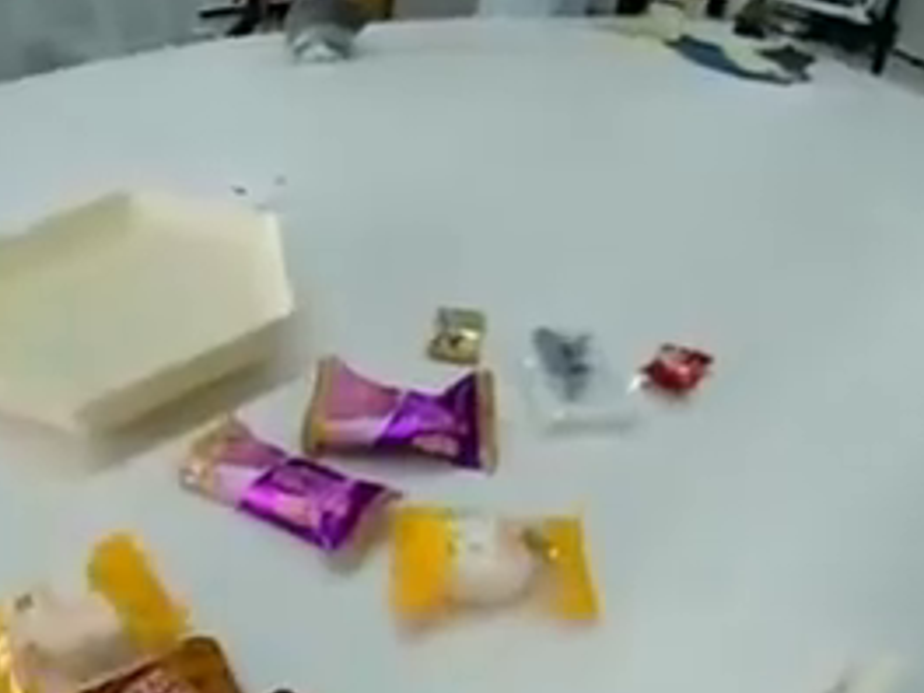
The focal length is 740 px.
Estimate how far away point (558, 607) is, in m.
0.25
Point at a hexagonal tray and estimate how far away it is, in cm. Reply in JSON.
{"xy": [82, 320], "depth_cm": 34.5}
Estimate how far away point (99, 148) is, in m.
0.57
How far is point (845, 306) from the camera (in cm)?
49.5
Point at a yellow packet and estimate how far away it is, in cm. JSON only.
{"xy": [456, 565], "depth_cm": 24.7}
